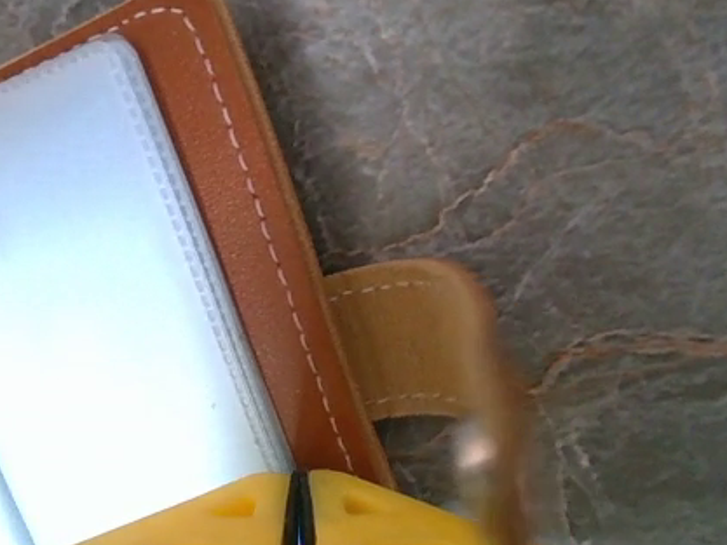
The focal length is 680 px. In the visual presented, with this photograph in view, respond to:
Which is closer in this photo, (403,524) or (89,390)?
(403,524)

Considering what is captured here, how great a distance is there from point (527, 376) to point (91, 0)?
78 mm

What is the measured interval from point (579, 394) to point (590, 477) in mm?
12

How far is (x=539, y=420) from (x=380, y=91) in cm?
4.6

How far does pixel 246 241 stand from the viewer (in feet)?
0.28

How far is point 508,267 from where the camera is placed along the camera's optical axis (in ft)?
0.28

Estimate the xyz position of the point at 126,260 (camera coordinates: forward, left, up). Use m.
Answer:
(0.088, 0.031, 0.002)

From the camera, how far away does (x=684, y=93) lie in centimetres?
7.2

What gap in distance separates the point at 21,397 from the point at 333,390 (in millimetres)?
52

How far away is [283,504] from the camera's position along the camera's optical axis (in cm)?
7.9

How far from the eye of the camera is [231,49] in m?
0.08

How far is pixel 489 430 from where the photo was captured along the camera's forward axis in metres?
0.09

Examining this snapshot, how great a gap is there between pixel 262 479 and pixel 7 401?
48mm

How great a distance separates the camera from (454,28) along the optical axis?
77 mm

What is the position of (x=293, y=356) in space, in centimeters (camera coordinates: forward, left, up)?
(8.7, 0.9, -1.1)

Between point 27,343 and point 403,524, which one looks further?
point 27,343

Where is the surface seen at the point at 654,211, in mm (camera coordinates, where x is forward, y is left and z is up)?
(77, -32, 7)

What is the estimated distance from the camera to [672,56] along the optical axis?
71 mm

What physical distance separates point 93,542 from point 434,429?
0.150 feet

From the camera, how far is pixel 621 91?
0.07 m
